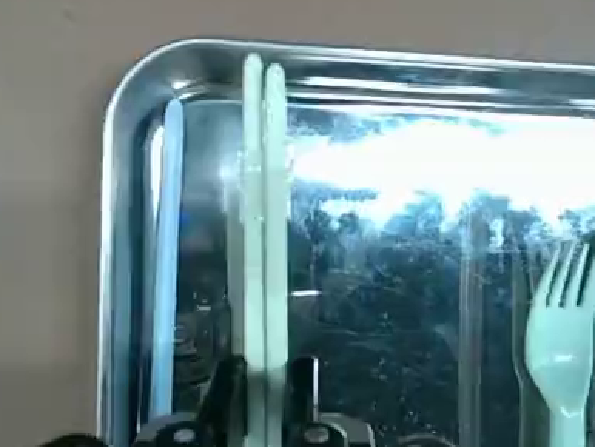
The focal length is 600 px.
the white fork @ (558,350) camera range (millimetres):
201
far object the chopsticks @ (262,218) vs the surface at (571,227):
surface at (571,227)
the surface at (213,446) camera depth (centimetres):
11
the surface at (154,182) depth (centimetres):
19
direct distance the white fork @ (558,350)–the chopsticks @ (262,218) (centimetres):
12
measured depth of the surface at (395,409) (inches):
8
